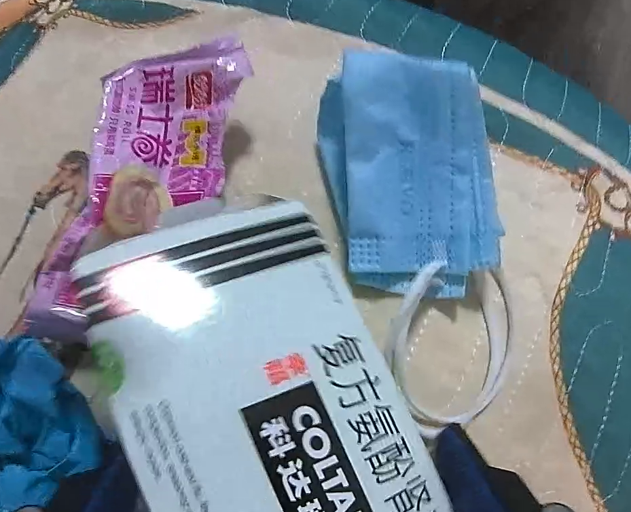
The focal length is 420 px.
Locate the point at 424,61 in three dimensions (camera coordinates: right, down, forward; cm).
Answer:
(3.5, -6.4, 12.2)

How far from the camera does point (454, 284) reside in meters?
0.13

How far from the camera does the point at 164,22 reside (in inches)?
7.09

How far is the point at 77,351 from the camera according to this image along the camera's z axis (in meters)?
0.12

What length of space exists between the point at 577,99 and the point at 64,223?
0.23 meters

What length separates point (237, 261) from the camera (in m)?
0.11

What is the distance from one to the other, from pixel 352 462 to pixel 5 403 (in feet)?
0.31

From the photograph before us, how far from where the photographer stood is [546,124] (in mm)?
153

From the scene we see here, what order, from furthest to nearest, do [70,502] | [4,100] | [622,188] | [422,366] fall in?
[4,100] > [622,188] > [422,366] > [70,502]

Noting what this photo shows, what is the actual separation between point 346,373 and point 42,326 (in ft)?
0.33

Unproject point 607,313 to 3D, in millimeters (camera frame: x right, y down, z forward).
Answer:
(109, 16, 127)

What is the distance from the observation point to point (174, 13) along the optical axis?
0.18 m

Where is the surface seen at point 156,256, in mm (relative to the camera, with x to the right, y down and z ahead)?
(-42, -1, 106)

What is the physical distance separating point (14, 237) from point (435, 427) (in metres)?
0.17

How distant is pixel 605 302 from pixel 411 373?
82mm

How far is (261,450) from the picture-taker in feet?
0.29

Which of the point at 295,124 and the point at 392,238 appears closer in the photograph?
the point at 392,238

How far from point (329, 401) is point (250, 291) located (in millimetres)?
35

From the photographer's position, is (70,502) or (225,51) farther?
(225,51)

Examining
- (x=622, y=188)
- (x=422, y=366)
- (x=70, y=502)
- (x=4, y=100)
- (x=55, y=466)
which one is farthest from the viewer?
(x=4, y=100)

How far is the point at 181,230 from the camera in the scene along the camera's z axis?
4.38 inches

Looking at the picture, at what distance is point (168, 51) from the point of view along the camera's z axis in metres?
0.17

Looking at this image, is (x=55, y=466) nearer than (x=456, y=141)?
Yes
